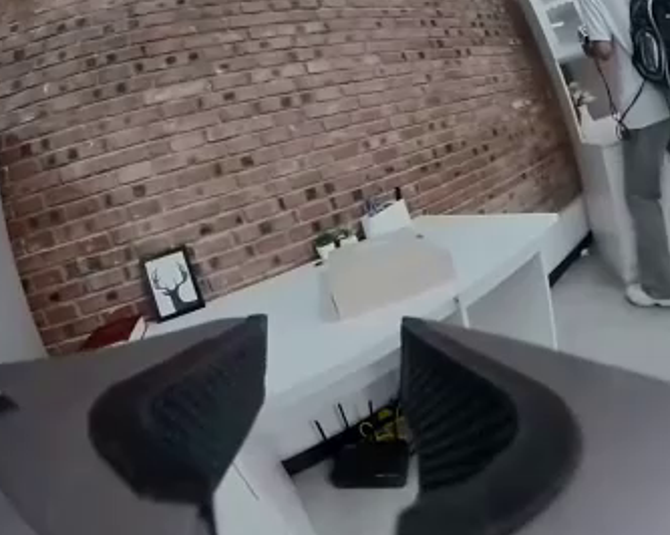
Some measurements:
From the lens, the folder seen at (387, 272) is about 0.587m away.
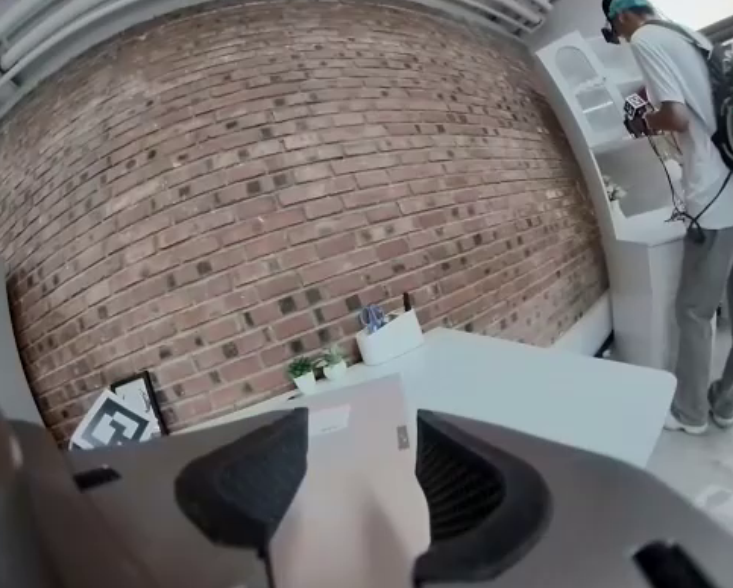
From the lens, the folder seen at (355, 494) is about 0.161m away.
